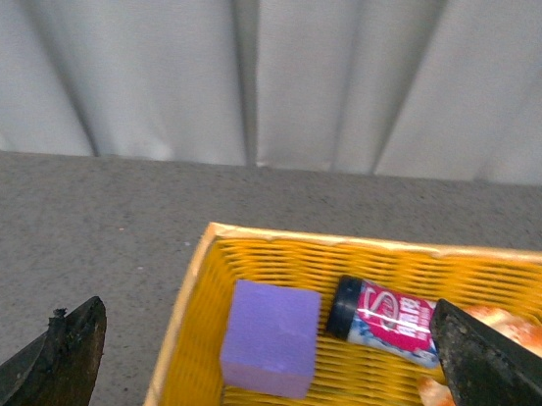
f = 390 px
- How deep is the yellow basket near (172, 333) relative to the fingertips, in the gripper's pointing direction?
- Looks like 4.4 inches.
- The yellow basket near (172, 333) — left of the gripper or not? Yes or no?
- Yes.
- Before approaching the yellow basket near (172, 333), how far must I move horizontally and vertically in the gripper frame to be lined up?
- Move the gripper 1.8 inches to the left and 4.5 inches down.
